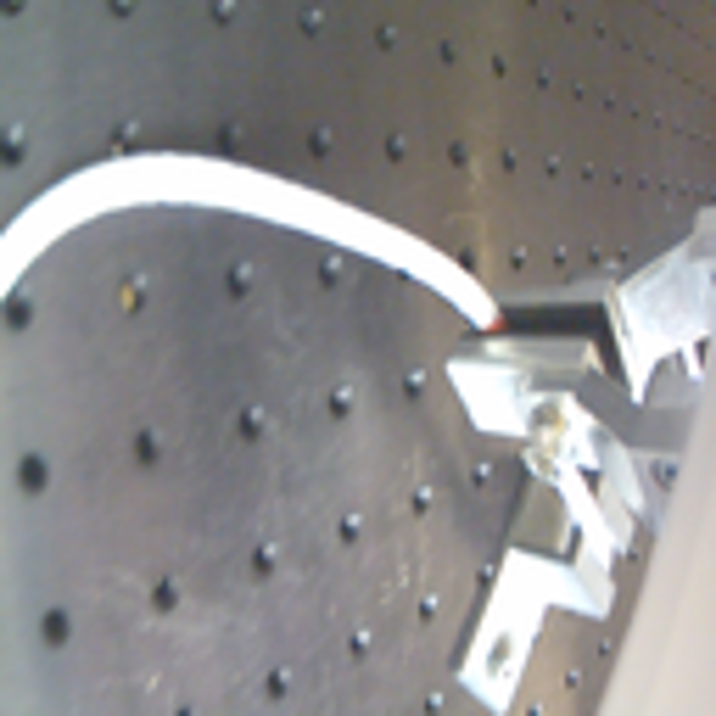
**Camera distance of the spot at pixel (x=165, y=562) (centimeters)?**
~12.2 centimeters

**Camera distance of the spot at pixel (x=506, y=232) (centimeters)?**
~18.7 centimeters

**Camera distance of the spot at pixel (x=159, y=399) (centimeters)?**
~12.2 centimeters

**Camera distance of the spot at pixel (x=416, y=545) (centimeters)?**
~16.4 centimeters

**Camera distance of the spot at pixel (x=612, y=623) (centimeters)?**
~23.0 centimeters

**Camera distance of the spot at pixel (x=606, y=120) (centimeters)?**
~22.9 centimeters

